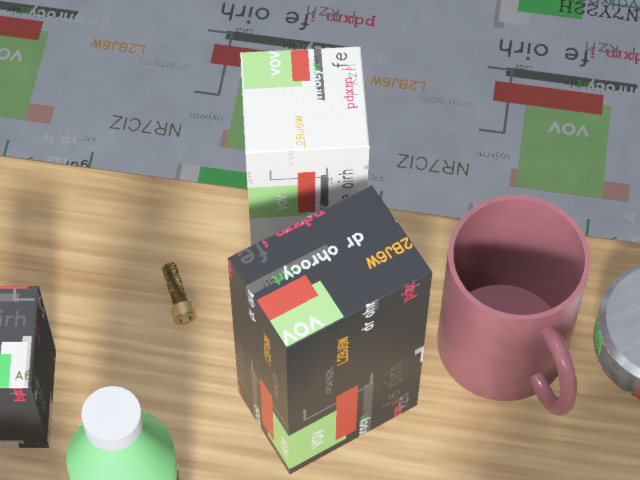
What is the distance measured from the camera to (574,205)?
2.11m

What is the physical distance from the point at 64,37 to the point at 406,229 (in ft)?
3.43

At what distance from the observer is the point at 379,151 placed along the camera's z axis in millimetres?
2138

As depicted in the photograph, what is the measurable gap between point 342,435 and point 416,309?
0.13 m

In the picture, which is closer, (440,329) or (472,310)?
(472,310)

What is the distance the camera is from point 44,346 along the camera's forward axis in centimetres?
115.4

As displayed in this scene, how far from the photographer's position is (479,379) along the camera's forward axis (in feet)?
3.85

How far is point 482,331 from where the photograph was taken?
1120 mm

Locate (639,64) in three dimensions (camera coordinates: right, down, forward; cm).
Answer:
(36.2, -19.9, 219.5)

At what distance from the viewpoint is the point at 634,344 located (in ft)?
3.85

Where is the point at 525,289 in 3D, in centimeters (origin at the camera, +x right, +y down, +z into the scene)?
(13.0, 3.1, 122.5)

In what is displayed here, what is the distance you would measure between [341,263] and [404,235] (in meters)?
0.04

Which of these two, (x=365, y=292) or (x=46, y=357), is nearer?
(x=365, y=292)

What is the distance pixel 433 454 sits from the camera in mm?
1175

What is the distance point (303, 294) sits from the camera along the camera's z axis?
3.380 ft

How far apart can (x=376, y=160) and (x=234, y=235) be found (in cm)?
89.7

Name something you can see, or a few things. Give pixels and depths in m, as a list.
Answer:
- mug (515, 278): 1.217 m
- box (25, 368): 1.104 m

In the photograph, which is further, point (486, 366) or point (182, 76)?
point (182, 76)
